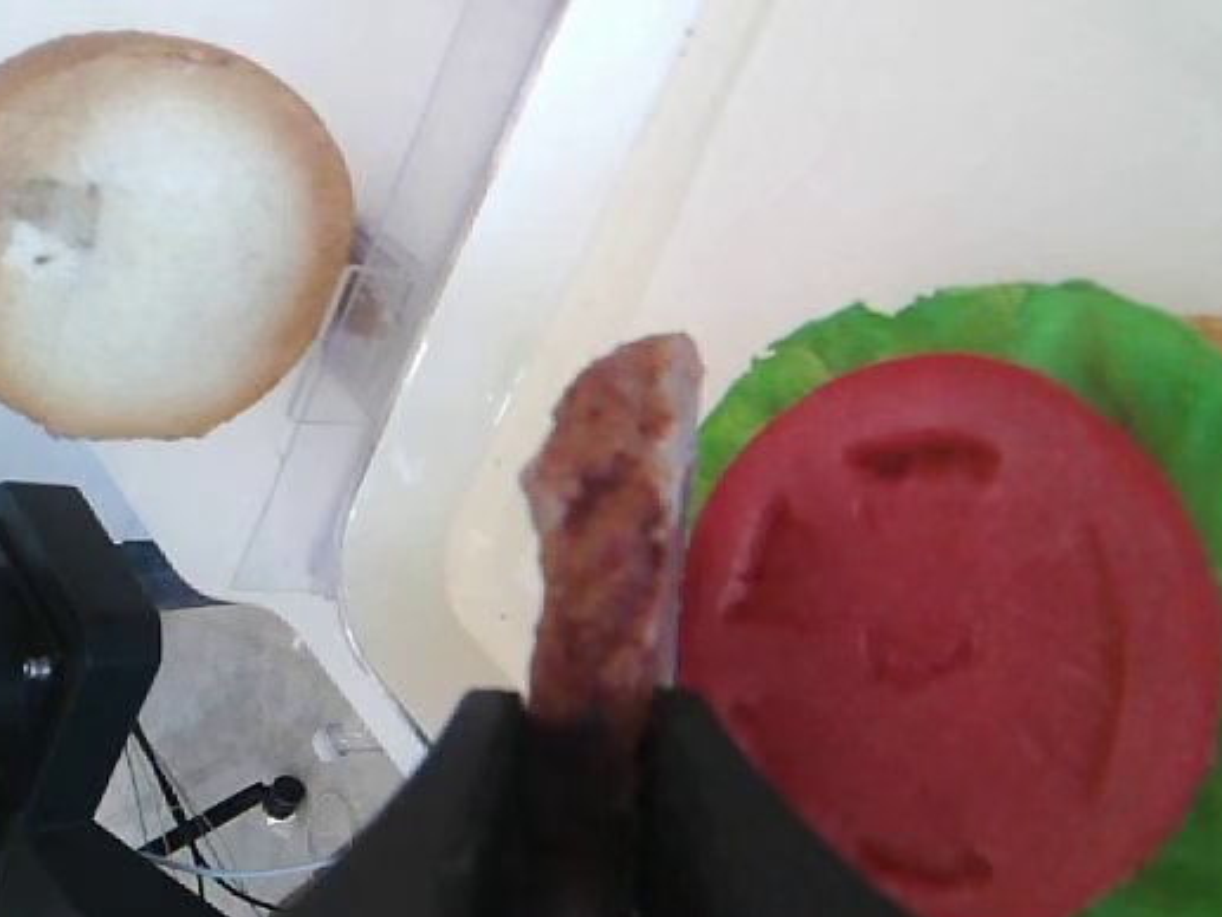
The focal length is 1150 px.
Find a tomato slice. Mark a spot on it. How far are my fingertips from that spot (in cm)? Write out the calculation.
Where the fingertips would meet: pixel (579, 767), depth ≈ 12.2 cm
Tomato slice: pixel (958, 613), depth ≈ 16.0 cm
Forward = object depth − fingertip depth = 16.0 − 12.2 = 3.8 cm
Right of the fingertips ≈ 5.2 cm
Down from the fingertips ≈ -1.4 cm
Straight-line distance = √(forward² + right² + down²) = √(3.8² + 5.2² + (-1.4)²) = 6.6 cm
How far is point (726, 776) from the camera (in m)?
0.097
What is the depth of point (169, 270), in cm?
26.9
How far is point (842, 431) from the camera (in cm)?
17.3
